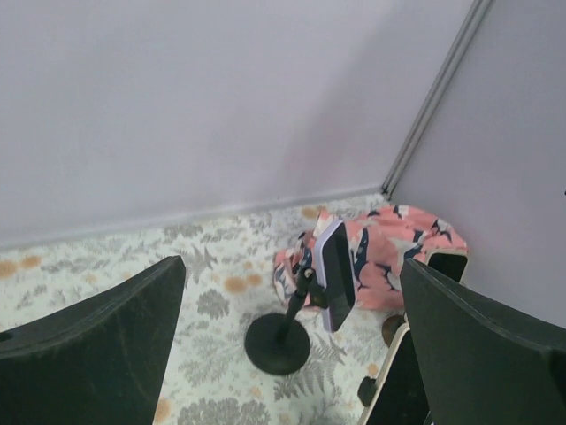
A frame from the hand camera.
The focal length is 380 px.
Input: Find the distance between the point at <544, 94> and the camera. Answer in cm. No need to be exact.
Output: I'd say 72 cm.
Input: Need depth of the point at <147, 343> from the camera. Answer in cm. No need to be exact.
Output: Around 11 cm.
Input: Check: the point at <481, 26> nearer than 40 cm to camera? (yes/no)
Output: no
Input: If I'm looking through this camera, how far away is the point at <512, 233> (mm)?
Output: 814 mm from the camera.
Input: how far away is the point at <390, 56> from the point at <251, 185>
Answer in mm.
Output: ~407 mm
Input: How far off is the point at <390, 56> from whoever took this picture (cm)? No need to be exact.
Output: 79 cm or so.
